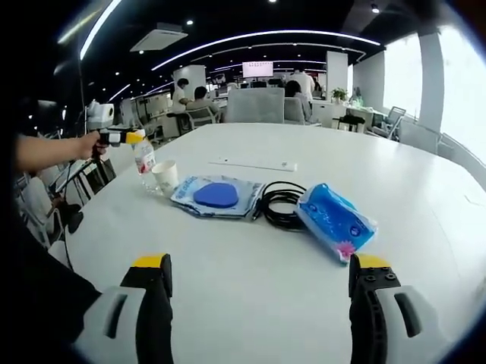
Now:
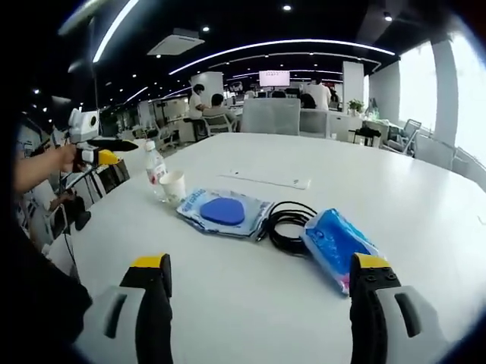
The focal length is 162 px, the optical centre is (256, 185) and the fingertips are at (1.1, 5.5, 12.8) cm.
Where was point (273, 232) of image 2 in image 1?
[268, 210]
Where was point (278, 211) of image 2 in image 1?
[270, 191]
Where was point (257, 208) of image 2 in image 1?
[249, 189]
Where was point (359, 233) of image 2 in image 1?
[349, 204]
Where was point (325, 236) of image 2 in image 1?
[318, 209]
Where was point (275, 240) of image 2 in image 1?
[270, 218]
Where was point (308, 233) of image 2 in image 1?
[302, 207]
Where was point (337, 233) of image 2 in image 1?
[329, 205]
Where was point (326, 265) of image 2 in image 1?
[322, 235]
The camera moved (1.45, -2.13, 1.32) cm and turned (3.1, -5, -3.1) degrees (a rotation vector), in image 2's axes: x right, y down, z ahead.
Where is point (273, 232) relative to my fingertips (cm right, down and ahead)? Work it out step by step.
Same point in image 1: (268, 210)
Lens distortion: too large to triangulate
Depth by eye ≈ 29.4 cm
Right of the camera ≈ 3.1 cm
Down from the camera ≈ 8.9 cm
From the fingertips = (right, down, depth) - fingertips = (3.1, 8.9, 29.4) - (1.1, 5.5, 12.8) = (2.0, 3.4, 16.6) cm
Between the fingers? no
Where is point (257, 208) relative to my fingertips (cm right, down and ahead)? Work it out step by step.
Same point in image 1: (249, 189)
Lens distortion: small
With the camera's turn undone = (249, 189) rotated by (-3.1, 5, 3.1) degrees = (263, 198)
Parallax in y = 198 - 208 = -10 px
Pixels from centre = 198 - 185 = 13 px
Depth = (focal length · move down - pixels from centre · move ahead) / parallax = (162 · (-2.13) - 13 · 1.32) / (-10) = (-345.06 - 17.16) / (-10) = -362.22 / (-10) = 36.2 cm
Right of the camera ≈ 0.0 cm
Down from the camera ≈ 5.2 cm
From the fingertips = (right, down, depth) - fingertips = (0.0, 5.2, 36.2) - (1.1, 5.5, 12.8) = (-1.1, -0.3, 23.4) cm
Between the fingers? no
